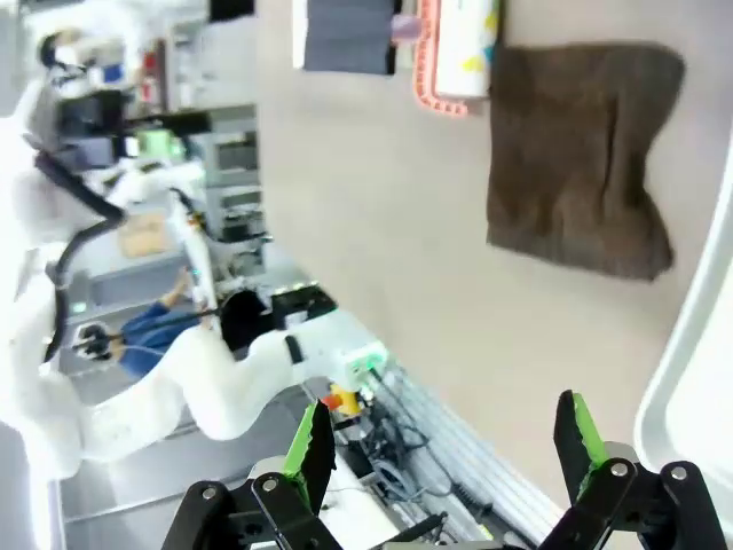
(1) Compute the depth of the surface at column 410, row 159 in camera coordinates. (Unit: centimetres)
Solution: 40.1 cm.
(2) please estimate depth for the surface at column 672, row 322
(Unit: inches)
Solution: 8.4 in.
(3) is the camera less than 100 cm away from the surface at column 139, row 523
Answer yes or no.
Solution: No.
